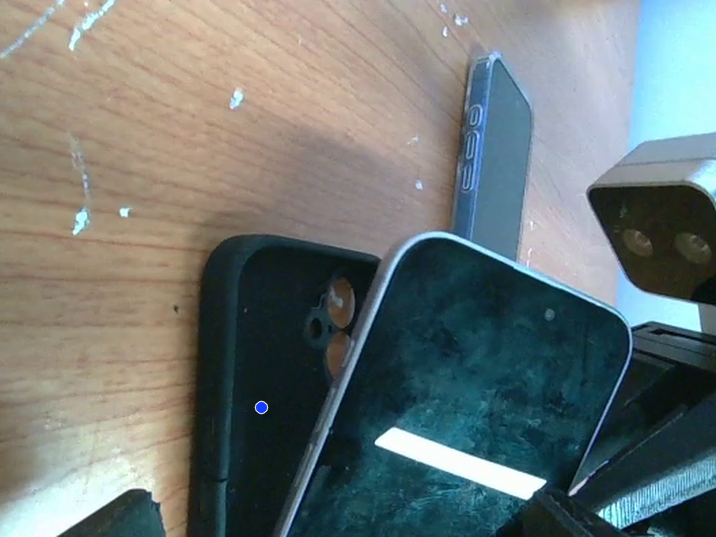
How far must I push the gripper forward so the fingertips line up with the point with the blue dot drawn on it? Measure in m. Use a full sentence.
Along where the gripper points, the separation between its tips and the point with the blue dot drawn on it is 0.051m.
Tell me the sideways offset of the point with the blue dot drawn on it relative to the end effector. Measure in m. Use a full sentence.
The lateral shift required before the jaws line up with the point with the blue dot drawn on it is 0.022m left.
